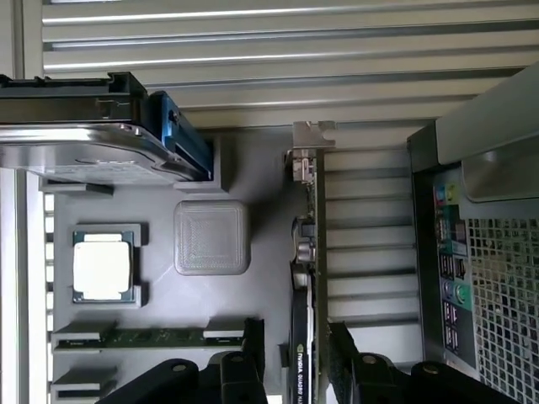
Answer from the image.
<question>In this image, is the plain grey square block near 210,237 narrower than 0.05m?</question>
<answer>yes</answer>
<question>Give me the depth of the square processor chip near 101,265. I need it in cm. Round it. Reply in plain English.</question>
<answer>The square processor chip near 101,265 appears at a camera distance of 25cm.</answer>
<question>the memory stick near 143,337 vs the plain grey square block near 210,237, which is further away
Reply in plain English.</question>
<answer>From the camera's viewpoint, the farther of the memory stick near 143,337 and the plain grey square block near 210,237 is the memory stick.</answer>
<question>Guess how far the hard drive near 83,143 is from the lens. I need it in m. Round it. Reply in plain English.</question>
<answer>Measured from the camera, the hard drive near 83,143 is 0.13m away.</answer>
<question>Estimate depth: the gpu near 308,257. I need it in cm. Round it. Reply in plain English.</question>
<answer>The gpu near 308,257 appears at a camera distance of 19cm.</answer>
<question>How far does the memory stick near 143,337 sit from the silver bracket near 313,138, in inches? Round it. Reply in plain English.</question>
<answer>Between the silver bracket near 313,138 and the memory stick near 143,337, the distance is 8in.</answer>
